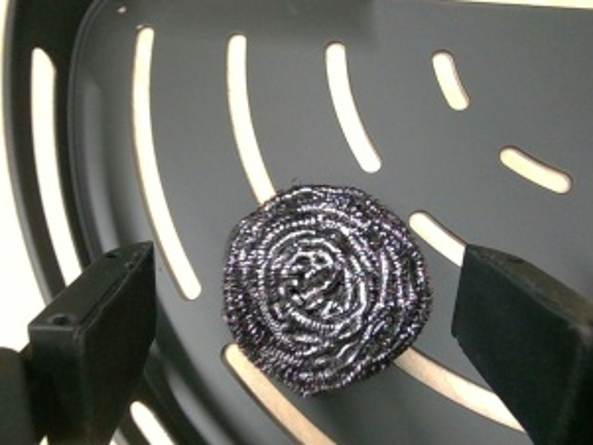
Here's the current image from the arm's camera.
Suppose the fingers open to 12 cm. Is the round steel-wool scourer too wide to slip between them?
(A) Yes
(B) No
Answer: (B)
The round steel-wool scourer near x=329, y=292 needs to end up where the dark grey corner tray near x=550, y=62 is; how far left/right, up/down and forward/back should it go by the camera's axes?
(A) left 9 cm, up 8 cm, forward 5 cm
(B) right 9 cm, up 8 cm, forward 5 cm
(C) right 9 cm, down 8 cm, forward 5 cm
(D) left 9 cm, down 8 cm, forward 5 cm
Answer: (B)
